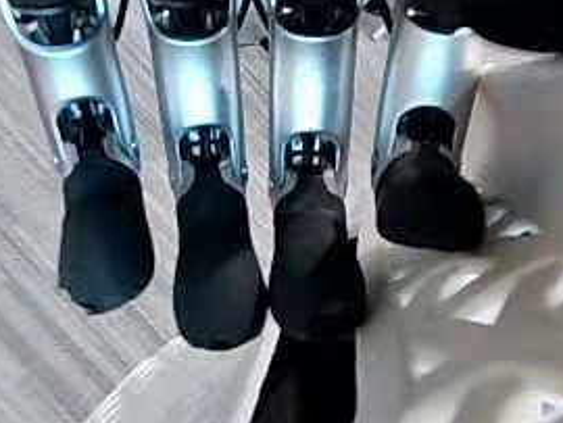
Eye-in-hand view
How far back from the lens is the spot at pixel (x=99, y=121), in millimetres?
Approx. 119 mm

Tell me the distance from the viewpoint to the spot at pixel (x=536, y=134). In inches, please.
Approx. 3.7 in

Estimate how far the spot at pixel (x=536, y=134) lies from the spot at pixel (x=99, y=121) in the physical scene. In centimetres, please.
Approx. 7.4 cm

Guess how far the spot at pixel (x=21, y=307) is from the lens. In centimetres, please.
Approx. 89.8 cm

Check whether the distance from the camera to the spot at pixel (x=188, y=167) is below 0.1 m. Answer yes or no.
No

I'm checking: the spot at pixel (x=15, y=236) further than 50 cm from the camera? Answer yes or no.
Yes

